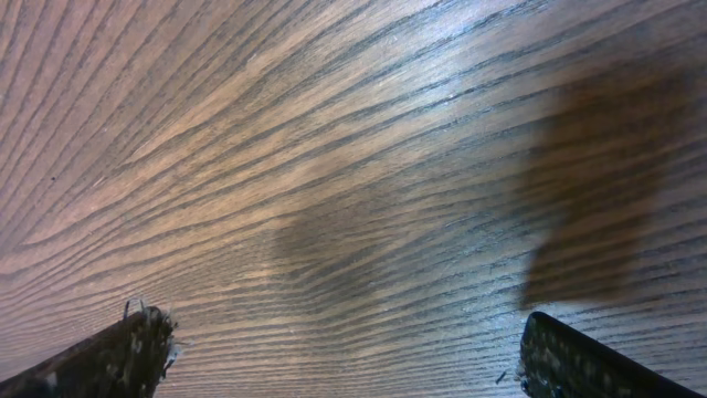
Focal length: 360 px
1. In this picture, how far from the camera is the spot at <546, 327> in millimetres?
85 millimeters.
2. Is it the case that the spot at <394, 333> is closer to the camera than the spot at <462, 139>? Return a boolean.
False
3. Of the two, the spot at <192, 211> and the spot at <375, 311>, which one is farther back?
The spot at <192, 211>.
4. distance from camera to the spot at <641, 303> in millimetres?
93 millimeters.
